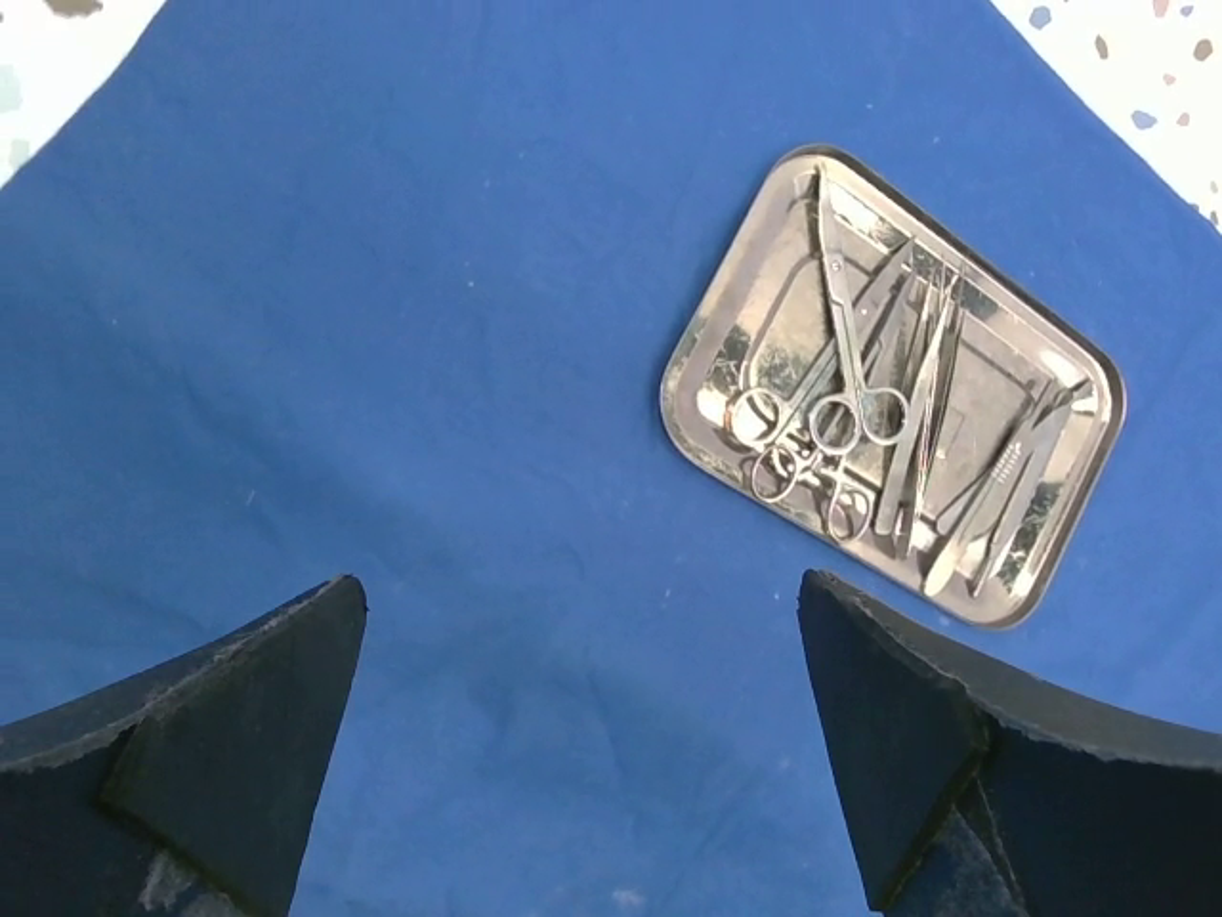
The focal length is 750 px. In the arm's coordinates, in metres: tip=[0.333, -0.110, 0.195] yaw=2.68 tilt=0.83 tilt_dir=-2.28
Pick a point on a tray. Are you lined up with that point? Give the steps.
Tray: pixel (757, 333)
Spot straight below the gripper: (491, 505)
Offset right in the picture ~ 0.123 m
Offset up in the picture ~ 0.078 m
Picture right, in the arm's axes = (cos(yaw), sin(yaw)) = (cos(2.68), sin(2.68)) = (-0.895, 0.445)
Picture up, in the arm's axes = (-sin(yaw), cos(yaw)) = (-0.445, -0.895)
Move = offset right * picture right + offset up * picture up = 0.123 * (-0.895, 0.445) + 0.078 * (-0.445, -0.895) = (-0.145, -0.015) m
New position = tip + move = (0.333, -0.110) + (-0.145, -0.015) = (0.188, -0.125) m
Length of the move = sqrt((-0.145)**2 + (-0.015)**2) = 0.146 m
Lined up (within 0.02 m)? 0.146 >= 0.02, so no
